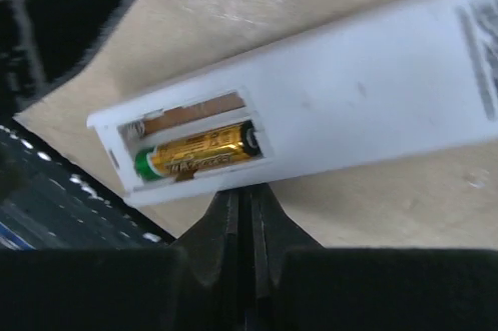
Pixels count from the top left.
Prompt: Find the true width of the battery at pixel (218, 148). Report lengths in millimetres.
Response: 11mm

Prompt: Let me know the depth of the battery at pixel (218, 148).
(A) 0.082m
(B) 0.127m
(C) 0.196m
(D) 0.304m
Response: B

